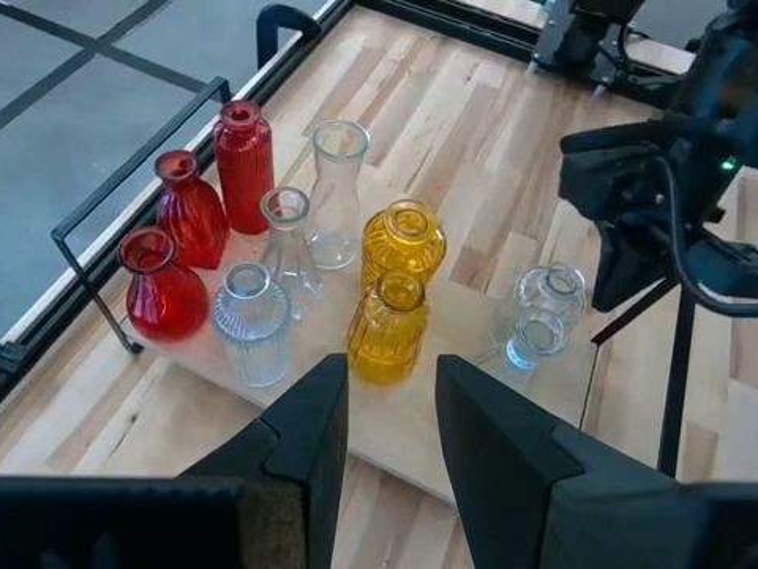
Prompt: Test: the stray amber vase @ (392, 310) width greater than 3 cm? Format: JSON
Response: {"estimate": true}

